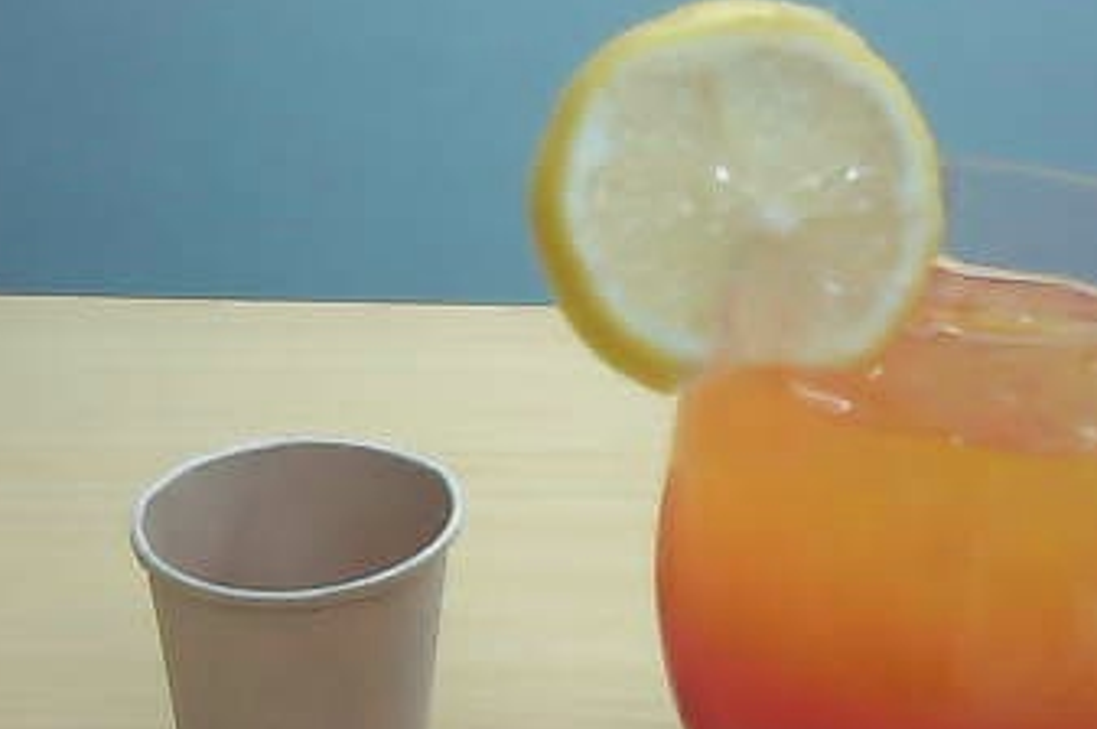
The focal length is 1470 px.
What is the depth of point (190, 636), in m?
0.32
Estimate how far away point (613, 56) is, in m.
0.19
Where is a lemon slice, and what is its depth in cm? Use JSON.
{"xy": [740, 190], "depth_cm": 18.5}
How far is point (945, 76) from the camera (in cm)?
71.2
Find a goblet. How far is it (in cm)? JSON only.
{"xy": [961, 610], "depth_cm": 17.2}
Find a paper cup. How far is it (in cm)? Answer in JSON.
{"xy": [297, 659], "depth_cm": 31.3}
